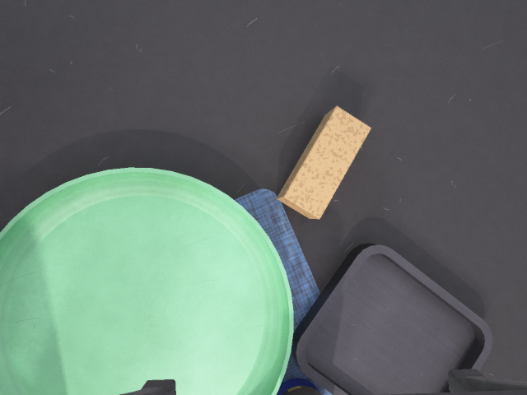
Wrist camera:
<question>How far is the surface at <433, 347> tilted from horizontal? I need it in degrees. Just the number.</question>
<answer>0</answer>
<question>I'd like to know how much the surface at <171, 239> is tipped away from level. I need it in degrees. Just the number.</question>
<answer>0</answer>
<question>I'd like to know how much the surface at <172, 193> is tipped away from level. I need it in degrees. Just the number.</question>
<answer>28</answer>
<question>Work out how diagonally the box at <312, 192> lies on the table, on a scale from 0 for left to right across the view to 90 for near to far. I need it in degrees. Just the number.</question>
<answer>59</answer>
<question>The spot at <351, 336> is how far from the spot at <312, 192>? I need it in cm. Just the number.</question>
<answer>13</answer>
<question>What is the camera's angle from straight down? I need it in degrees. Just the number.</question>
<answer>9</answer>
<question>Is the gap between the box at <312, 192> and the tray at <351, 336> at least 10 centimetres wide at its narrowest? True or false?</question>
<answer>False.</answer>
